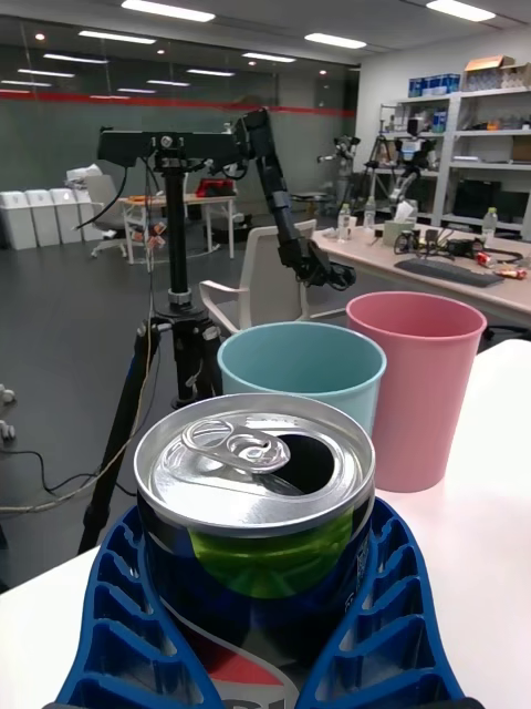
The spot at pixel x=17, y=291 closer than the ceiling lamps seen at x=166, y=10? yes
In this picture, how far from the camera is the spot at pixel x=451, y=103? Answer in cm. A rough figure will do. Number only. 642
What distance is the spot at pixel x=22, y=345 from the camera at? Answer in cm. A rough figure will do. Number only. 307
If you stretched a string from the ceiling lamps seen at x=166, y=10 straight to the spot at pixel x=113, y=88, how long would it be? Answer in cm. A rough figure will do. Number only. 126
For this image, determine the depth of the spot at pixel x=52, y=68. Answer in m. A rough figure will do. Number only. 5.68
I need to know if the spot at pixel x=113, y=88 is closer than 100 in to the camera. no
